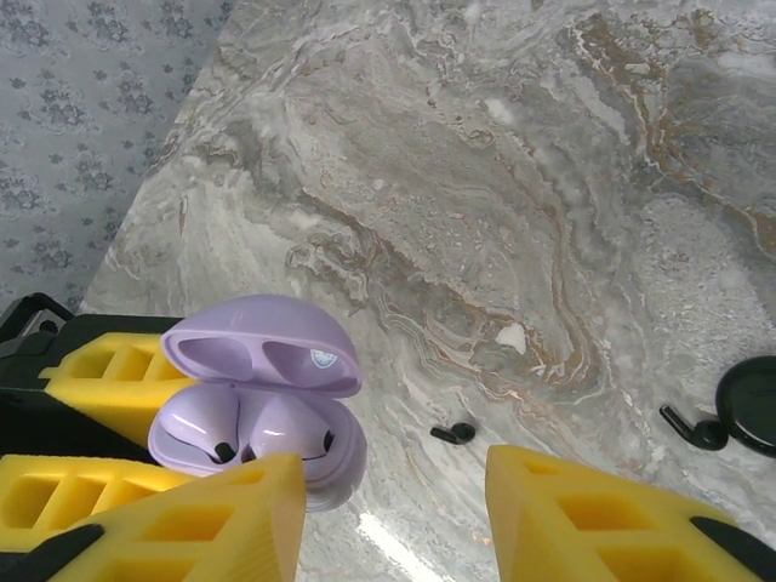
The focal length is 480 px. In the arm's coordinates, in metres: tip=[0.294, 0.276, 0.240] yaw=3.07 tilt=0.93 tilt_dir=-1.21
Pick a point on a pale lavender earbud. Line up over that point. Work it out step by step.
Pale lavender earbud: pixel (198, 417)
Where the gripper would land: (581, 472)
Gap right in the image ≈ -0.037 m
Gap up in the image ≈ 0.011 m
Image right, in the arm's axes = (cos(yaw), sin(yaw)) = (cos(3.07), sin(3.07)) = (-0.997, 0.072)
Image up, in the arm's axes = (-sin(yaw), cos(yaw)) = (-0.072, -0.997)
Move = gap right × image right + gap up × image up = -0.037 × (-0.997, 0.072) + 0.011 × (-0.072, -0.997) = (0.036, -0.014) m
Target = tip + move = (0.294, 0.276) + (0.036, -0.014) = (0.330, 0.262) m
Distance to move = √(0.036² + (-0.014)²) = 0.039 m
Lined up before moving (within 0.02 m)? 0.039 ≥ 0.02, so no
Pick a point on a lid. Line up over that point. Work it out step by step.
Lid: pixel (268, 340)
Where the gripper would land: (581, 472)
Gap right in the image ≈ -0.021 m
Gap up in the image ≈ 0.027 m
Image right, in the arm's axes = (cos(yaw), sin(yaw)) = (cos(3.07), sin(3.07)) = (-0.997, 0.072)
Image up, in the arm's axes = (-sin(yaw), cos(yaw)) = (-0.072, -0.997)
Move = gap right × image right + gap up × image up = -0.021 × (-0.997, 0.072) + 0.027 × (-0.072, -0.997) = (0.019, -0.028) m
Target = tip + move = (0.294, 0.276) + (0.019, -0.028) = (0.313, 0.248) m
Distance to move = √(0.019² + (-0.028)²) = 0.034 m
Lined up before moving (within 0.02 m)? 0.034 ≥ 0.02, so no
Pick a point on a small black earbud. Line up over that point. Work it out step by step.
Small black earbud: pixel (709, 435)
Where the gripper would land: (581, 472)
Gap right in the image ≈ 0.067 m
Gap up in the image ≈ 0.016 m
Image right, in the arm's axes = (cos(yaw), sin(yaw)) = (cos(3.07), sin(3.07)) = (-0.997, 0.072)
Image up, in the arm's axes = (-sin(yaw), cos(yaw)) = (-0.072, -0.997)
Move = gap right × image right + gap up × image up = 0.067 × (-0.997, 0.072) + 0.016 × (-0.072, -0.997) = (-0.068, -0.011) m
Target = tip + move = (0.294, 0.276) + (-0.068, -0.011) = (0.226, 0.265) m
Distance to move = √((-0.068)² + (-0.011)²) = 0.069 m
Lined up before moving (within 0.02 m)? 0.069 ≥ 0.02, so no
